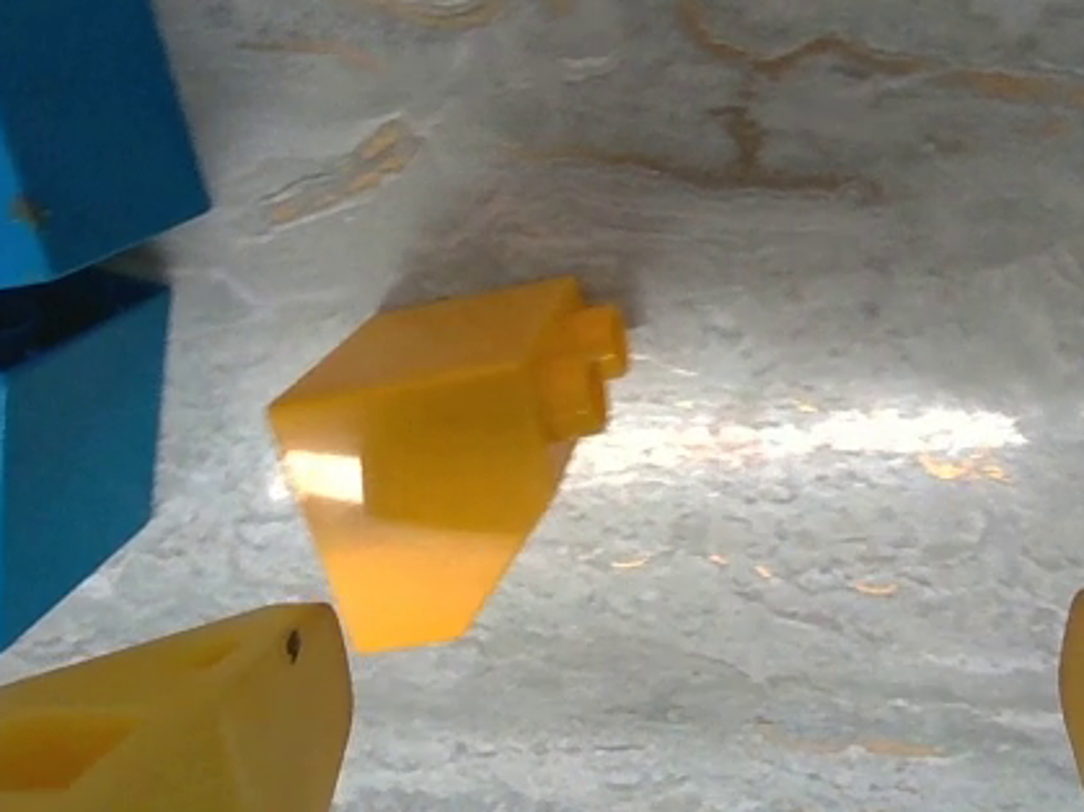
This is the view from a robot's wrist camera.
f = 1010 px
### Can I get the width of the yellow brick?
About 0.034m

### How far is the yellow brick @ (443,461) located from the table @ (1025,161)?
About 0.077m

